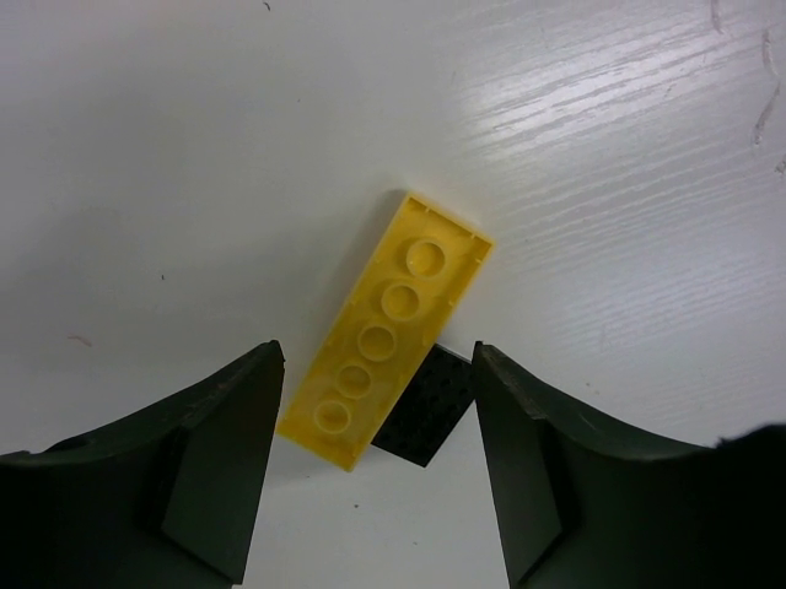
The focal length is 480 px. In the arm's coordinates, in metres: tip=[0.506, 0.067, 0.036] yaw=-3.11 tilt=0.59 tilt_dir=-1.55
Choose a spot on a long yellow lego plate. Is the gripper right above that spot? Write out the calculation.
Long yellow lego plate: pixel (387, 329)
Where the gripper would land: (376, 344)
Error right in the picture ≈ 0.004 m
Error up in the picture ≈ 0.006 m
Picture right, in the arm's axes = (cos(yaw), sin(yaw)) = (cos(-3.11), sin(-3.11)) = (-1.000, -0.032)
Picture up, in the arm's axes = (-sin(yaw), cos(yaw)) = (0.032, -1.000)
Move = error right · picture right + error up · picture up = 0.004 · (-1.000, -0.032) + 0.006 · (0.032, -1.000) = (-0.004, -0.006) m
Goal = tip + move = (0.506, 0.067) + (-0.004, -0.006) = (0.502, 0.061) m
Distance to move = √((-0.004)² + (-0.006)²) = 0.007 m
Lined up (within 0.02 m)? 0.007 < 0.02, so yes
